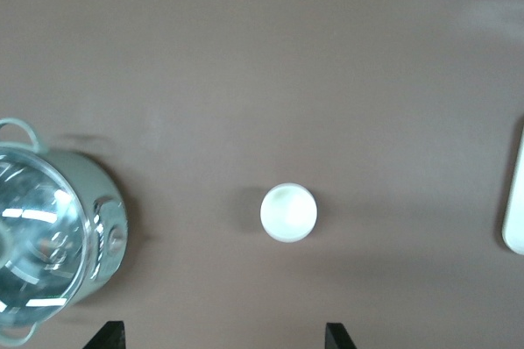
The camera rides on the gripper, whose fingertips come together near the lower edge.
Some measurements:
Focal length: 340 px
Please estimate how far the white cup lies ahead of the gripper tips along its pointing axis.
Around 305mm.
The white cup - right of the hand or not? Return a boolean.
True
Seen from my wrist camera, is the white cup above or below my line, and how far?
40mm up.
